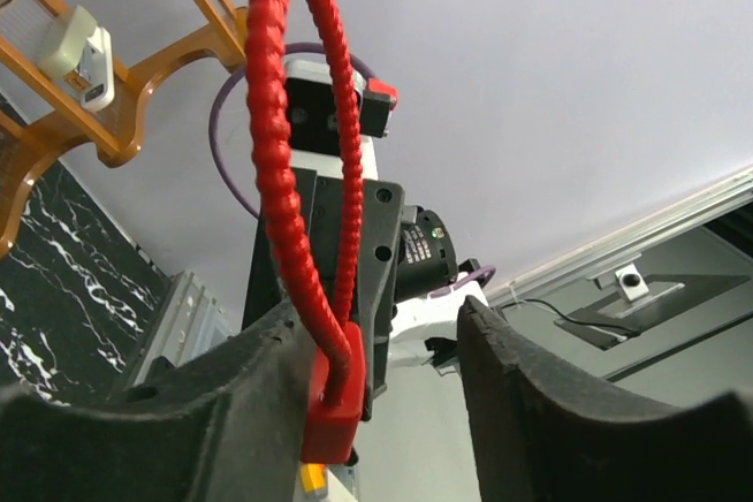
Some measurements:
Do I correct left or right to get aligned with the small red clasp @ (x=332, y=419)?
Answer: left
what is distance of the small red clasp @ (x=332, y=419) to the camera
I need it in centimetres.
Answer: 12.4 cm
